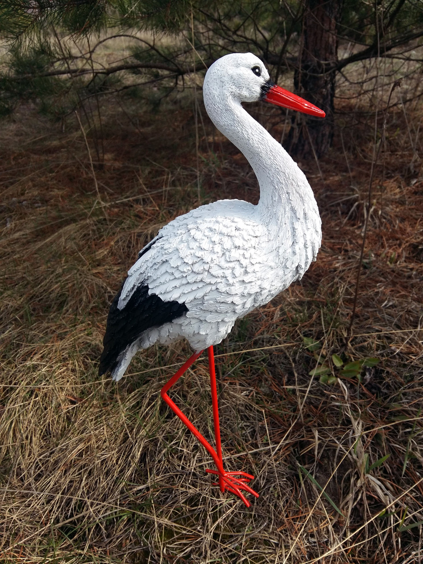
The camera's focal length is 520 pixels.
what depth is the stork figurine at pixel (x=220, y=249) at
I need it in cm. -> 79.6 centimetres
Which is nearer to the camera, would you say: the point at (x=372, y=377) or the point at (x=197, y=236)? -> the point at (x=197, y=236)
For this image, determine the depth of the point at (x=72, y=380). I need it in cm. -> 119.0 centimetres
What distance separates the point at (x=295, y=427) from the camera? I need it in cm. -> 108.4 centimetres
